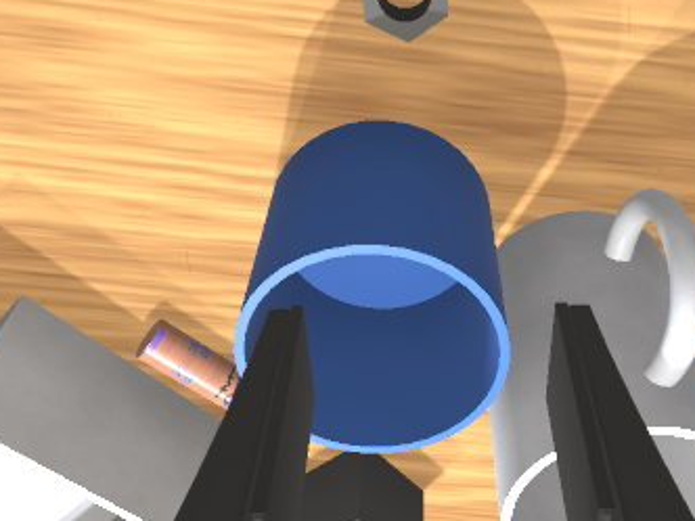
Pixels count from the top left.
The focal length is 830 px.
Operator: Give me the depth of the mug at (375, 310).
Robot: 33.2 cm
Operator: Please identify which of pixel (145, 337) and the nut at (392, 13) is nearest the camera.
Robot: the nut at (392, 13)
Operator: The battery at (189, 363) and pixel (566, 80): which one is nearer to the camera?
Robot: pixel (566, 80)
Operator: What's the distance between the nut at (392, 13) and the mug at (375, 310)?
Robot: 12.1 cm
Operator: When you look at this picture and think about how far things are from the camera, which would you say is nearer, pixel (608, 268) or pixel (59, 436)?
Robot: pixel (608, 268)
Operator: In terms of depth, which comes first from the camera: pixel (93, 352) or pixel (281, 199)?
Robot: pixel (281, 199)
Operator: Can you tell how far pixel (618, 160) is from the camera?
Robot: 29.3 cm
